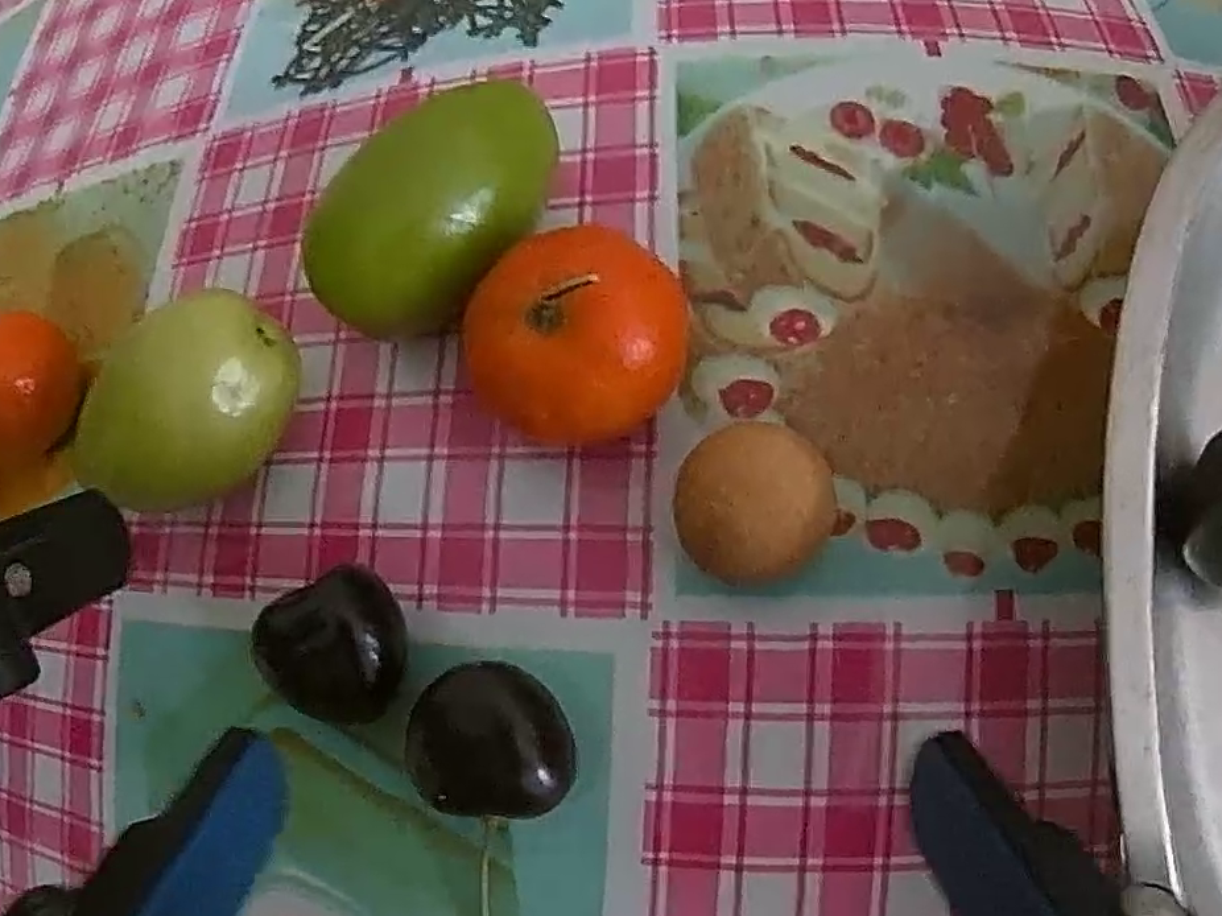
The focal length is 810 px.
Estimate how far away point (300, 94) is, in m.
0.18
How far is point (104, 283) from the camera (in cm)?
18.5
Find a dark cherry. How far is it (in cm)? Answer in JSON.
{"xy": [488, 738], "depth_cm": 12.0}
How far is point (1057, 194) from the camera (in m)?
0.13
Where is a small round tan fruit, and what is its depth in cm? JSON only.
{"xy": [752, 502], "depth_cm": 11.6}
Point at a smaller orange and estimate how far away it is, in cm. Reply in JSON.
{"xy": [13, 380], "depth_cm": 15.3}
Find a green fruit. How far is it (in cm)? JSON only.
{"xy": [432, 223], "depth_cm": 12.9}
